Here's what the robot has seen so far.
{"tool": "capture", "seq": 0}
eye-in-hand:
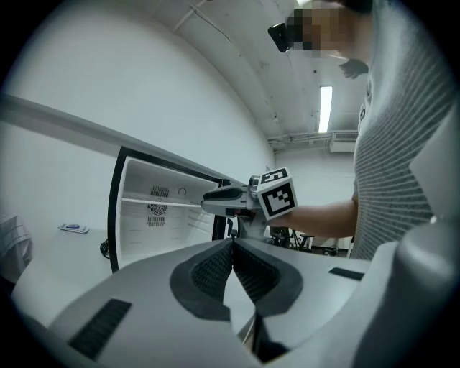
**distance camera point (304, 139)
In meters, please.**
2.97

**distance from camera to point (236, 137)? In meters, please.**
1.83

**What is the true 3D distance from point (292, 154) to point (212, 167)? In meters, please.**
3.47

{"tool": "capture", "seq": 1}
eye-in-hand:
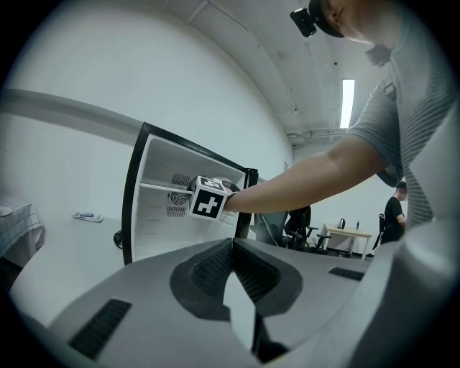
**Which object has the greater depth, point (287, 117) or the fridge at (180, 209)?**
point (287, 117)

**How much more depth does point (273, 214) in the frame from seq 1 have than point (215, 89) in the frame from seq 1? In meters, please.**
0.42

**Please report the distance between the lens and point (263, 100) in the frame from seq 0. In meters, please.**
1.97

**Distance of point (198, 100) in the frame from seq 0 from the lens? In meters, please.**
1.16

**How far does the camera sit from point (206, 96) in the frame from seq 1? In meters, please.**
1.01

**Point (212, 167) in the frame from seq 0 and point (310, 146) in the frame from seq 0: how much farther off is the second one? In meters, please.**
1.89

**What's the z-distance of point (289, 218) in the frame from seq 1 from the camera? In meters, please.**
1.75

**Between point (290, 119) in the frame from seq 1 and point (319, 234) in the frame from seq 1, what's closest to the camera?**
point (319, 234) in the frame from seq 1

